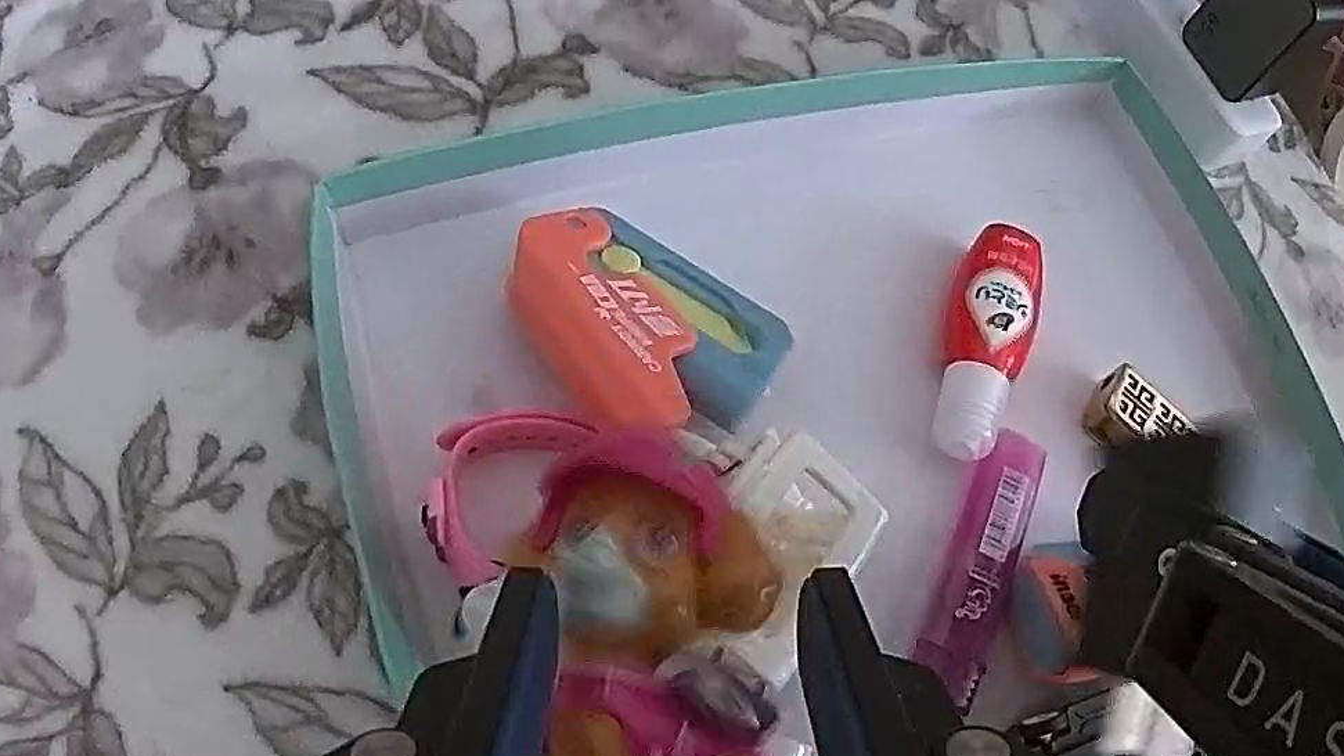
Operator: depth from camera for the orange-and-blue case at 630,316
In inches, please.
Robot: It's 7.9 in away.
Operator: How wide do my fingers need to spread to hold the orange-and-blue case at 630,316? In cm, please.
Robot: I'd say 6.9 cm.
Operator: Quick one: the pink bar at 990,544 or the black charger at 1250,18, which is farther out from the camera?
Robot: The black charger is the more distant one.
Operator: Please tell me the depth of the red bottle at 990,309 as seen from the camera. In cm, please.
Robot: The red bottle at 990,309 sits about 23.3 cm away.
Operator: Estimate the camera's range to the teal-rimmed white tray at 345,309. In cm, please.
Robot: Around 21.5 cm.
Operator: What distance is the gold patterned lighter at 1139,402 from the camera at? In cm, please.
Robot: That's 23.3 cm.
